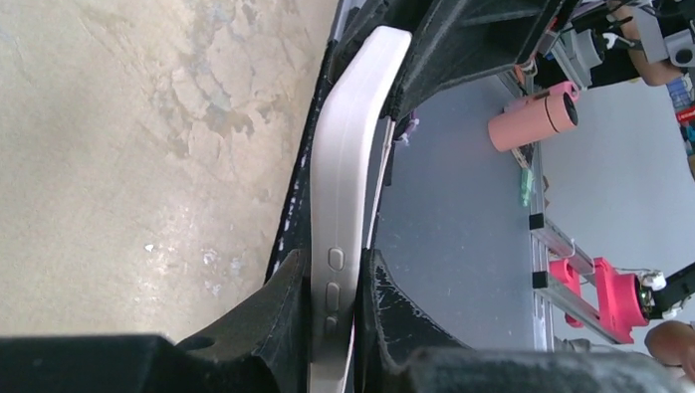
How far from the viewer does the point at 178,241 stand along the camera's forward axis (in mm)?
317

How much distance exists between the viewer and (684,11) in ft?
2.28

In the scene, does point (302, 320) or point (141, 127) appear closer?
point (302, 320)

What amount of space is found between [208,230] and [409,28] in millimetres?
243

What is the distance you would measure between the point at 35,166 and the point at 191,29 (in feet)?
0.56

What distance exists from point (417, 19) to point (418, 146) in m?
0.43

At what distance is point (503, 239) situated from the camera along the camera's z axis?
69.9 centimetres

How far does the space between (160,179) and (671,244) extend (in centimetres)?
271.5

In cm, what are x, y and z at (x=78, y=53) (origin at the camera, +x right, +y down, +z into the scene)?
(-18.5, -9.9, 29.5)

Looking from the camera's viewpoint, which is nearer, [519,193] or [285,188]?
[285,188]

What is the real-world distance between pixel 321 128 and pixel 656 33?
833 mm

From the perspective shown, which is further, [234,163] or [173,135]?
[234,163]

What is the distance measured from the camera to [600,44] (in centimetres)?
124.7

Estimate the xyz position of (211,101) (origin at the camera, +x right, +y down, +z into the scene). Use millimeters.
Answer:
(-115, -80, 365)

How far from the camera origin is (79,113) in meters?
0.29

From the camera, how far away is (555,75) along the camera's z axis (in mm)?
1293

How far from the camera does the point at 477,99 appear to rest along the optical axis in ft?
2.48

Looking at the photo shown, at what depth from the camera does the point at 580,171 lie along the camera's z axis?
262.6 centimetres

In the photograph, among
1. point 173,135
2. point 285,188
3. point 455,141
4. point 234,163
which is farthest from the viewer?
point 455,141

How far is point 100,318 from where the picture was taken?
26.9 cm

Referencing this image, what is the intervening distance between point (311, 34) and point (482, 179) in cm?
37.2

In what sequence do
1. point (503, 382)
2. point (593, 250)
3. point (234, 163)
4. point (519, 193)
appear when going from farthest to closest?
point (593, 250) → point (519, 193) → point (234, 163) → point (503, 382)

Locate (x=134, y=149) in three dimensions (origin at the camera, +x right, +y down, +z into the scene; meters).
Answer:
(-0.152, -0.034, 0.308)
